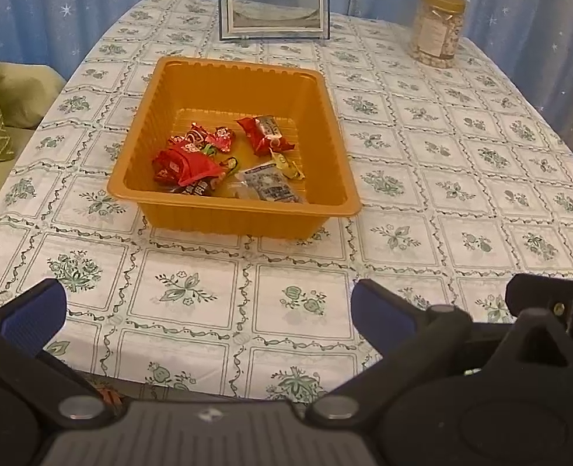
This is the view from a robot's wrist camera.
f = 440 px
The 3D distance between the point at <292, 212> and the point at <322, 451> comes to 30.5 cm.
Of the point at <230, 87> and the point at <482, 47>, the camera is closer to the point at <230, 87>.
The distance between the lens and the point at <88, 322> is 32.0 cm.
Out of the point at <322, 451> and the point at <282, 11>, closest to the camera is the point at <322, 451>.
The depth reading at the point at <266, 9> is 70.8 cm.
